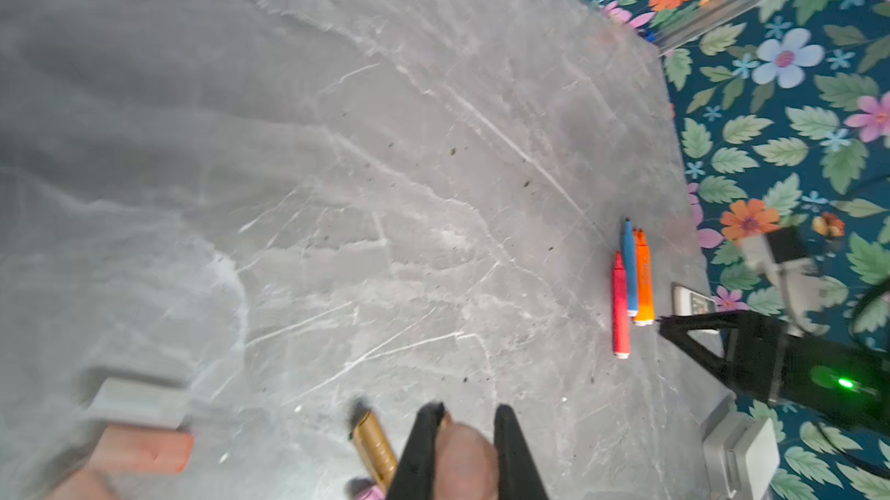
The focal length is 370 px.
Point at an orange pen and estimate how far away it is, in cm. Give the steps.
Position in the image: (645, 313)
Endpoints: (644, 325), (645, 238)
Apparent size = √((645 − 644)² + (325 − 238)²) = 87 px
Physical size ≈ 11.2 cm
Depth = focal length × physical size ÷ apparent size = 370 × 11.2 ÷ 87 = 47.6 cm
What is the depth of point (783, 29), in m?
0.618
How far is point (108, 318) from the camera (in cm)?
17.7
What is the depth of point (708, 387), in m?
0.584
